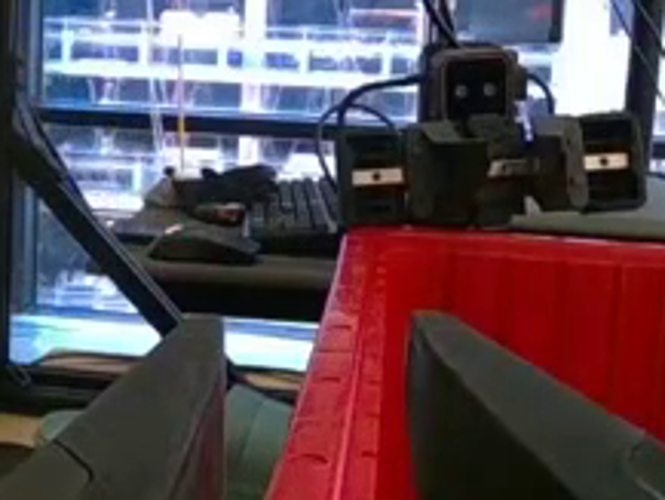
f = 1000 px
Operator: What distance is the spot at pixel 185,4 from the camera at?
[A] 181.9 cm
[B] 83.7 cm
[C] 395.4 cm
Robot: C
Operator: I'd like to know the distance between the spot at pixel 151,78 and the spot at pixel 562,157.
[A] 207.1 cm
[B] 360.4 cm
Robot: B
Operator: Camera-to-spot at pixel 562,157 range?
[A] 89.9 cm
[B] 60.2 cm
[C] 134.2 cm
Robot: B
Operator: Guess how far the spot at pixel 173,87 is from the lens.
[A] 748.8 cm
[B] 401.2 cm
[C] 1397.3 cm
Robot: B
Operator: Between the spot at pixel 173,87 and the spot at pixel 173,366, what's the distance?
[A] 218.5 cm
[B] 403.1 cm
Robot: B
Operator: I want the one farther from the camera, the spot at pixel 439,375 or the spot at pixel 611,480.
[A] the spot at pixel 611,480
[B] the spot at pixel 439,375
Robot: B
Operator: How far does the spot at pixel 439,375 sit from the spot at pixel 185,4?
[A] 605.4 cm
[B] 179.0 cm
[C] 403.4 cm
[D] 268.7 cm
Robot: C
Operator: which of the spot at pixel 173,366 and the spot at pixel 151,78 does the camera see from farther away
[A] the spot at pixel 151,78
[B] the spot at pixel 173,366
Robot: A
